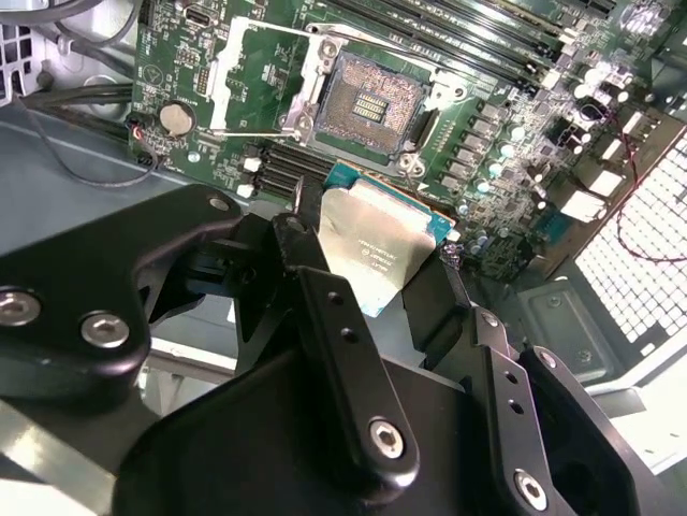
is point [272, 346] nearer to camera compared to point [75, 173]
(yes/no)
Yes.

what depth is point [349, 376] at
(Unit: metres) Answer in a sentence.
The camera is 0.069 metres from point [349, 376].

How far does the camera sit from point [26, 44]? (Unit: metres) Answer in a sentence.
It's 0.251 metres away.

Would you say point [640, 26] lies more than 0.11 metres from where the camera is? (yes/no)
Yes.

